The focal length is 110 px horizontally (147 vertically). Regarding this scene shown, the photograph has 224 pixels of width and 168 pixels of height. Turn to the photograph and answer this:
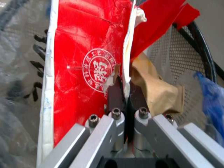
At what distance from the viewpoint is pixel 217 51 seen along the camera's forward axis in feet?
3.721

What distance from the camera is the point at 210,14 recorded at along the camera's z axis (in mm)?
1172

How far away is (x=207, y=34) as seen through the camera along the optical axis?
3.933 feet

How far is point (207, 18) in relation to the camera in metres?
1.196

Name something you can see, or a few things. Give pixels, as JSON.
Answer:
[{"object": "blue scrap", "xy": [210, 117]}, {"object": "brown paper", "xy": [158, 93]}]

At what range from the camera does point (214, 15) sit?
1.146 meters
